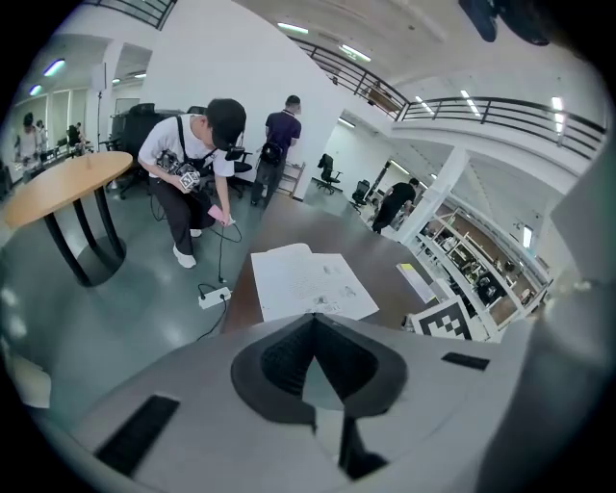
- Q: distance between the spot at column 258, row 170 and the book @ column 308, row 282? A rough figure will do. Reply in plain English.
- They're about 1.92 m apart.
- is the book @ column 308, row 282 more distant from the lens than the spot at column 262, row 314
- Yes.
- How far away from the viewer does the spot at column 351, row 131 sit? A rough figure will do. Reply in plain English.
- Approximately 4.17 m.
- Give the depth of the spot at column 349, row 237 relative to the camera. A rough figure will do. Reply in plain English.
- Looks like 0.79 m.
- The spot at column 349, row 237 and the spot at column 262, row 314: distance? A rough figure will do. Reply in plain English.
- It comes to 0.62 m.
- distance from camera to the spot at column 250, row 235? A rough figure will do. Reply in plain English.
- The spot at column 250, row 235 sits about 1.64 m away.
